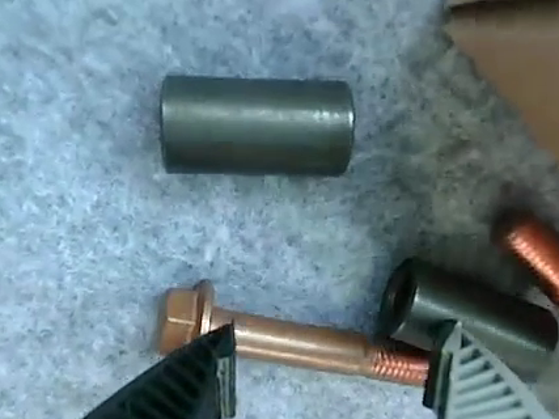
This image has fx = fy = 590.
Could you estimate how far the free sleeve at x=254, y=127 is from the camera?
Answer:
Approximately 10.2 cm.
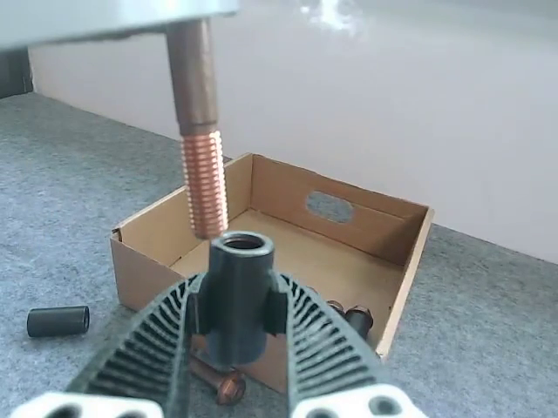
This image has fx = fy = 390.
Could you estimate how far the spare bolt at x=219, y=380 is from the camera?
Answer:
Approximately 23.6 cm.
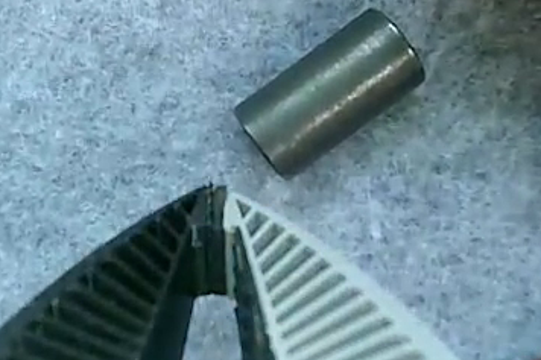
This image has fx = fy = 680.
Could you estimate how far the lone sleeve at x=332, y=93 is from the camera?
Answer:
Approximately 12.4 cm.
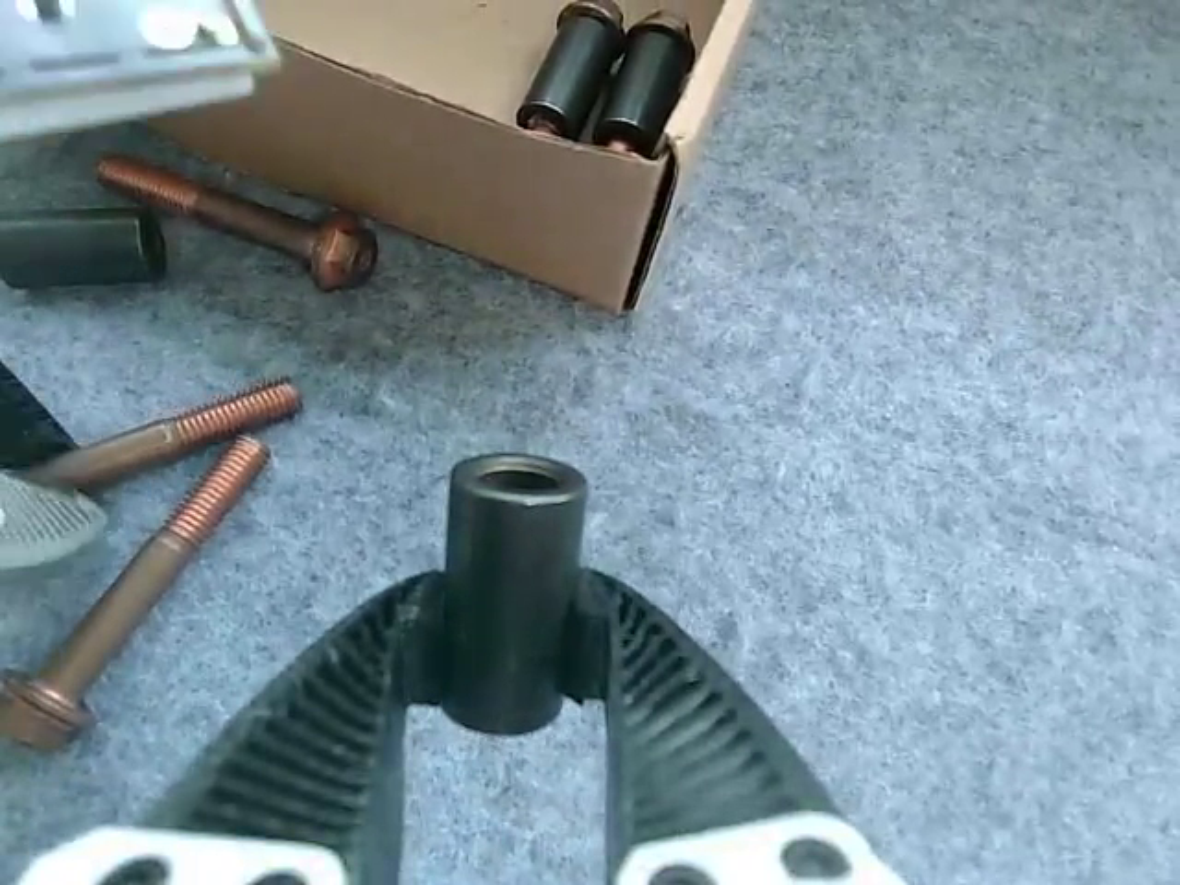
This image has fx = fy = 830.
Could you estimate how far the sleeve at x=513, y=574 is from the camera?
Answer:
Approximately 11.1 cm.
